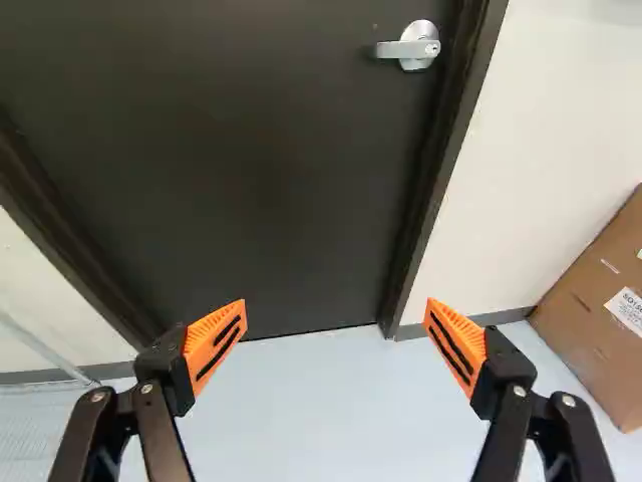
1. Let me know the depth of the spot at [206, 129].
approximately 20.1 inches
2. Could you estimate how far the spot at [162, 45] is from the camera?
approximately 16.4 inches
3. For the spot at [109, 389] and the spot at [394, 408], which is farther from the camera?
the spot at [394, 408]
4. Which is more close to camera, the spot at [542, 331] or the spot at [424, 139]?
the spot at [424, 139]
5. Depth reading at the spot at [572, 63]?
approximately 18.2 inches
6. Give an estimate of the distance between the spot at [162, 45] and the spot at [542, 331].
approximately 63.6 inches
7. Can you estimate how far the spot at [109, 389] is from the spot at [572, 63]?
approximately 32.3 inches
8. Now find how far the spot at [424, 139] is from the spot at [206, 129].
approximately 20.1 inches
